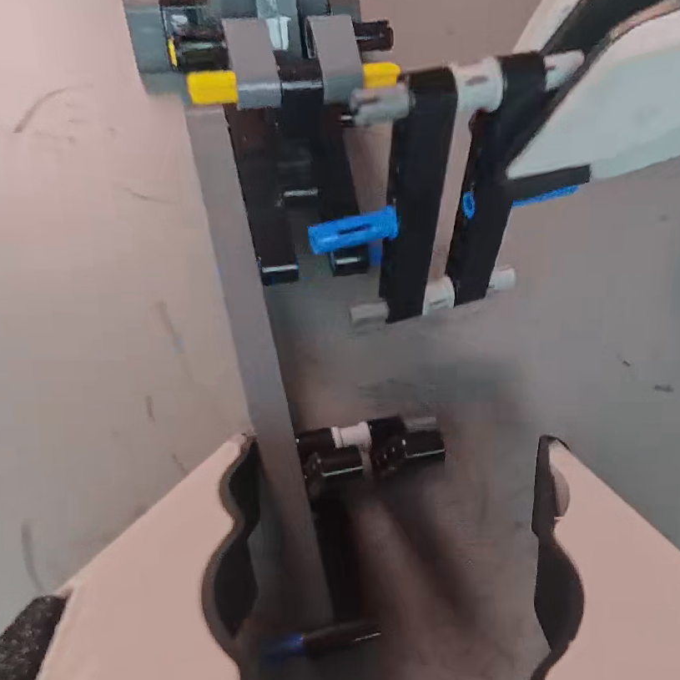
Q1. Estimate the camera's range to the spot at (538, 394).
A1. 17.0 centimeters

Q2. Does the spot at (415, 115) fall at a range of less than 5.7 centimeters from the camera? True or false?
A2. false

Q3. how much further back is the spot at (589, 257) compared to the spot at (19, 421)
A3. 3.6 centimeters

